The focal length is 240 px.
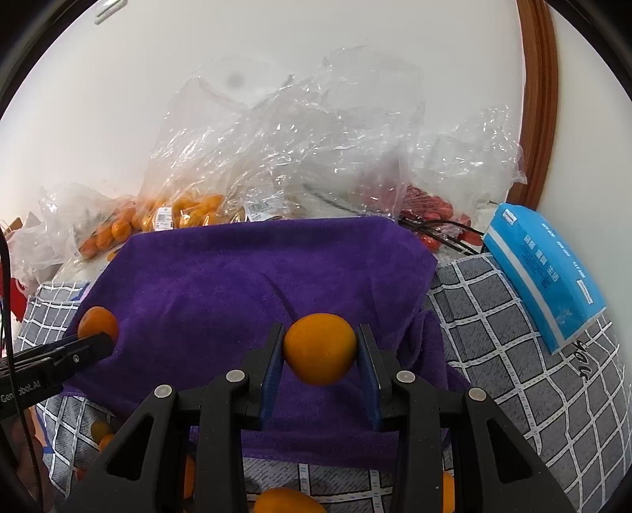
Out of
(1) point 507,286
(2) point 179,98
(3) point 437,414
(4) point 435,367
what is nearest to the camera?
(3) point 437,414

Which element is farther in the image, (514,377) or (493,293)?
(493,293)

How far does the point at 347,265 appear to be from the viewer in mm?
236

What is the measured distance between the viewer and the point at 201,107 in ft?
0.750

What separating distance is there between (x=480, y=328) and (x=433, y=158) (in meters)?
0.258

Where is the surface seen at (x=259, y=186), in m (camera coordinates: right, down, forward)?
(-0.071, -0.096, 0.266)

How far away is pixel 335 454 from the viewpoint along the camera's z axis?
0.096 metres

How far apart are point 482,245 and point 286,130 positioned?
0.263 metres

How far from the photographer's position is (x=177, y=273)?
0.792 ft

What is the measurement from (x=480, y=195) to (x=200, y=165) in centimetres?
40.6

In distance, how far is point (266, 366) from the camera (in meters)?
0.081

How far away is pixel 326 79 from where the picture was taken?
132 mm

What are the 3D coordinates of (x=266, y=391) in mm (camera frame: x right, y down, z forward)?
(-18, 40, 71)

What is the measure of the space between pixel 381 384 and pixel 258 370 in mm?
43

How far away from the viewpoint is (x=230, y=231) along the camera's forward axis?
0.250m

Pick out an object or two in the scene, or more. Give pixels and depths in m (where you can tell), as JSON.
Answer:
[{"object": "checked cloth", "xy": [510, 328], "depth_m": 0.158}, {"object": "tissue pack", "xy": [545, 268]}, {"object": "towel", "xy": [257, 284], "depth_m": 0.222}]

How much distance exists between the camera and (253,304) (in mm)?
206

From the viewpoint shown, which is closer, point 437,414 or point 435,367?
point 437,414
